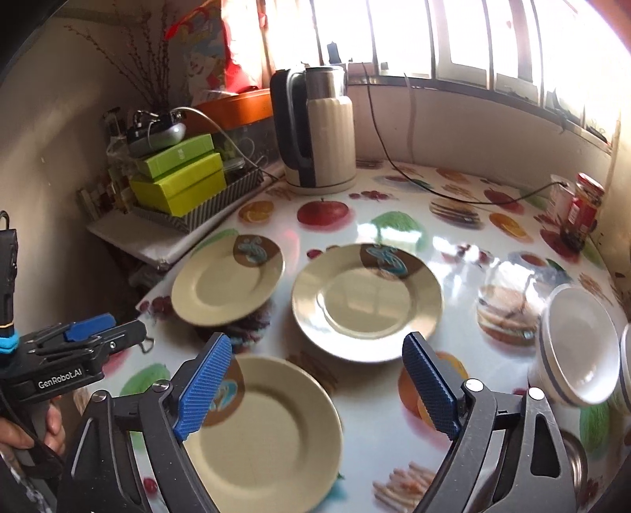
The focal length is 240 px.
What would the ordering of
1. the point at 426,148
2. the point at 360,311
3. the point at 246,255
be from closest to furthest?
1. the point at 360,311
2. the point at 246,255
3. the point at 426,148

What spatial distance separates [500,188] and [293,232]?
48.4cm

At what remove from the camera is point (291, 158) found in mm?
343

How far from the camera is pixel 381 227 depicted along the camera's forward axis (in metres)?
0.34

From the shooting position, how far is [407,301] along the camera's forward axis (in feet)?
0.74

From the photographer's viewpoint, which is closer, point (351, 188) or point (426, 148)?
point (351, 188)

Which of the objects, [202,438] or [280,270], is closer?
[202,438]

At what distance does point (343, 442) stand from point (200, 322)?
17.5 centimetres

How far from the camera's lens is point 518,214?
336mm

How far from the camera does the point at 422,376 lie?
8.6 cm

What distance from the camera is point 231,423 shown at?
0.16 meters

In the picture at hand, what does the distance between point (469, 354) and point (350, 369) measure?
0.11 m

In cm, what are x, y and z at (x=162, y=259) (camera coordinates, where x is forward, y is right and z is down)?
(35.3, -25.8, -1.4)

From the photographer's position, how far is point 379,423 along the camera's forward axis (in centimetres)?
15.4

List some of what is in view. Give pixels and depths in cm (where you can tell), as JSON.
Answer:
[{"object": "windows", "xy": [473, 35]}, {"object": "glossy table", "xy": [453, 245], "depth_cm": 29.1}]

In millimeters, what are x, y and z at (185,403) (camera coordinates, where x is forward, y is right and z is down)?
(64, -44, 46)

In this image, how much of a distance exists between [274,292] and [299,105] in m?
0.29

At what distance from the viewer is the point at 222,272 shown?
293 mm
